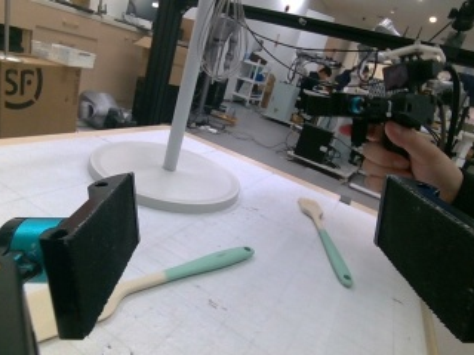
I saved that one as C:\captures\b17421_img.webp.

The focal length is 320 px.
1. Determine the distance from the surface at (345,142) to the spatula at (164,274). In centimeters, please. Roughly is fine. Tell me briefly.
Roughly 344 centimetres in a straight line.
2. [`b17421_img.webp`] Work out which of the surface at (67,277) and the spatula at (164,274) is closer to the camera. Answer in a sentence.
The surface at (67,277) is closer.
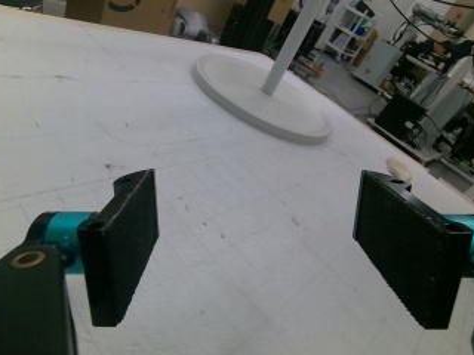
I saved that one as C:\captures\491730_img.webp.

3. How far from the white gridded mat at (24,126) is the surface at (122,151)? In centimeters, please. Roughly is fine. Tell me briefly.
Roughly 6 centimetres.
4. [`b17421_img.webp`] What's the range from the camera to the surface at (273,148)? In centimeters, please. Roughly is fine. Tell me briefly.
Looks like 352 centimetres.
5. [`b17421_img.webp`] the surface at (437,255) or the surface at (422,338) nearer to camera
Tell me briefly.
Going with the surface at (437,255).
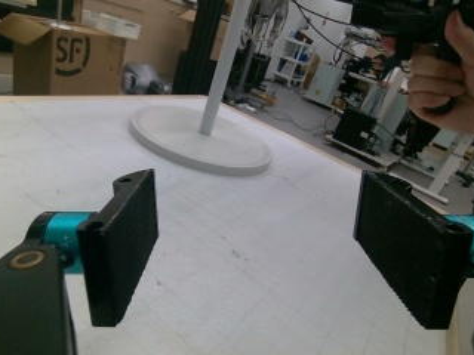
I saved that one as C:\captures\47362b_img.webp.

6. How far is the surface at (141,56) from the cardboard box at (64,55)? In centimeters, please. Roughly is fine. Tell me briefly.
About 151 centimetres.
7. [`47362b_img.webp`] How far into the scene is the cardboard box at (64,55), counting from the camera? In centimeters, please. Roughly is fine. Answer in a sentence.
It's 156 centimetres away.
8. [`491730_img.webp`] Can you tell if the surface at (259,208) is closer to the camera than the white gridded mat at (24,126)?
no
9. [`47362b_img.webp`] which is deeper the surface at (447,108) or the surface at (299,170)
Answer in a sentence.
It would be the surface at (299,170).
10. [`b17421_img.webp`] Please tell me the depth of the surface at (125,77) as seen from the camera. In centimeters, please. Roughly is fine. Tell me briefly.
Close to 317 centimetres.
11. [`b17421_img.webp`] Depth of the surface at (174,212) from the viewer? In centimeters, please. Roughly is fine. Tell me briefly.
36 centimetres, roughly.
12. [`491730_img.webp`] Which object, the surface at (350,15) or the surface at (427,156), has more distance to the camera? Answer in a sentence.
The surface at (350,15) is farther.
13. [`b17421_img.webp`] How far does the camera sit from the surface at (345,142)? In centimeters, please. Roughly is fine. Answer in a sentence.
The surface at (345,142) sits about 345 centimetres away.
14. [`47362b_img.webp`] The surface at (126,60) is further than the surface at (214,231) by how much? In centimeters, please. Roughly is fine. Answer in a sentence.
Depth difference is 259 centimetres.
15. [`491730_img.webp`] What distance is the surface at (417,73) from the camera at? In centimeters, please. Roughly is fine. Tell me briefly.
Roughly 396 centimetres from the viewpoint.
